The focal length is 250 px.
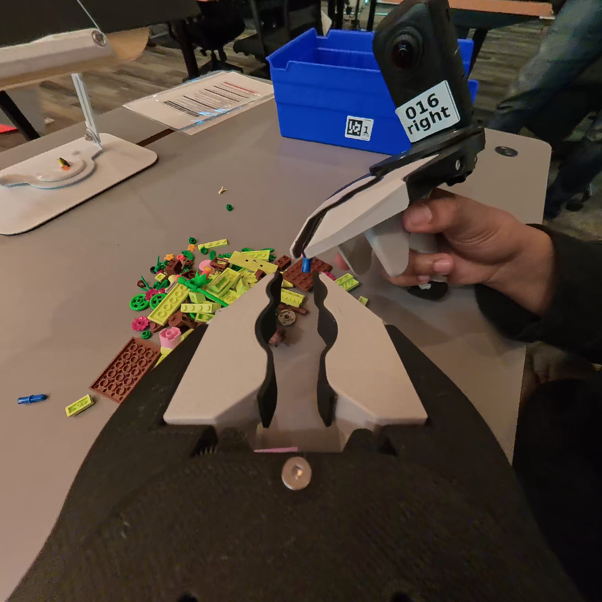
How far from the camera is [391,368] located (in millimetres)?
78

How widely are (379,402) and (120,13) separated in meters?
0.45

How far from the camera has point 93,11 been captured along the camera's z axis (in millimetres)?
259

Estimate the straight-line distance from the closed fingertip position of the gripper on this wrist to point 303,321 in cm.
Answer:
8.9

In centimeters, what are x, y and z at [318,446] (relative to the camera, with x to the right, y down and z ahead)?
(1.3, 10.3, 17.9)

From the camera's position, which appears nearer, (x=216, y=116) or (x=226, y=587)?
(x=226, y=587)

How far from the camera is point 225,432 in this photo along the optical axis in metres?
0.06

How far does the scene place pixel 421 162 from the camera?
15.0 cm

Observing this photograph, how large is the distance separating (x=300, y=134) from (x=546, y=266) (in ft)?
1.30

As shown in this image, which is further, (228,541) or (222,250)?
(222,250)

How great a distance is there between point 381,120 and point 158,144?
0.36 m

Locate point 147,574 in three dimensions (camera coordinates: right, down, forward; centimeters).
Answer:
(-2.3, 4.2, 3.8)

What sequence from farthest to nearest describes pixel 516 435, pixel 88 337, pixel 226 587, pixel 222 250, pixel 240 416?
pixel 222 250 > pixel 88 337 > pixel 516 435 > pixel 240 416 > pixel 226 587

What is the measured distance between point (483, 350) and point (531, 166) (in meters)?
0.36

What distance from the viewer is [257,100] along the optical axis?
53.6cm

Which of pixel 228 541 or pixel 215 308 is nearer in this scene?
pixel 228 541

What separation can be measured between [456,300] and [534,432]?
118 mm

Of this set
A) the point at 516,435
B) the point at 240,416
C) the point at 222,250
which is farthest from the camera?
the point at 222,250

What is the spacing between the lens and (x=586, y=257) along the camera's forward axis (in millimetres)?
186

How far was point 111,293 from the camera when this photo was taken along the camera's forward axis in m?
0.25

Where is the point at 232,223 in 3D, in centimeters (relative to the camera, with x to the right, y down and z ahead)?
(-8.5, -9.7, 31.4)

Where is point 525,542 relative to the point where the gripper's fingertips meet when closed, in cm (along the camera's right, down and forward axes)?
(4.0, 5.7, -10.8)

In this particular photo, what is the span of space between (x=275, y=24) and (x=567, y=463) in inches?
105.54

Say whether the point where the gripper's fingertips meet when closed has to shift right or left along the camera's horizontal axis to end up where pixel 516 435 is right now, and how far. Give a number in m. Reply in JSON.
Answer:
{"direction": "right", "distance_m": 0.170}

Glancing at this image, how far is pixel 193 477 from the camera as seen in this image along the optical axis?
0.162 ft

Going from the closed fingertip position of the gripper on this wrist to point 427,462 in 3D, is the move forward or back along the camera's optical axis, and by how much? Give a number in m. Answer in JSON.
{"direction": "back", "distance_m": 0.097}

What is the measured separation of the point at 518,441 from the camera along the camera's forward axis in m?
0.20
